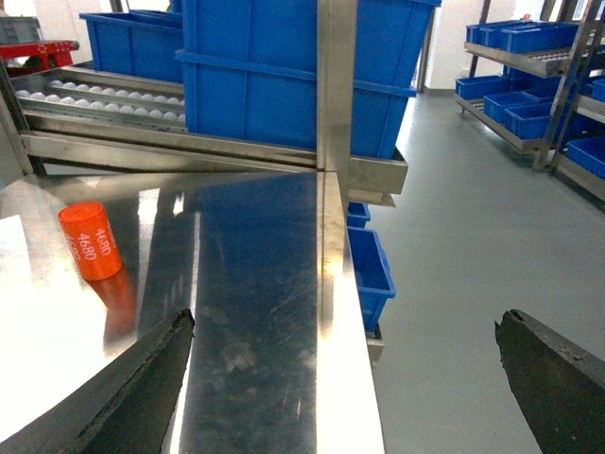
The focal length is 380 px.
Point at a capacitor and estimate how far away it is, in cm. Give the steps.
Location: (90, 240)
Endpoints: (77, 202), (106, 279)
Apparent span = √((106 − 77)² + (279 − 202)²) = 82 px
True span ≈ 9.6 cm
Depth = focal length × true span / apparent span = 380 × 9.6 / 82 = 44.5 cm
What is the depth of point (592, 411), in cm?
6.9
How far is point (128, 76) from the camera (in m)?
1.150
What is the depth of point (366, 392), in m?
0.318
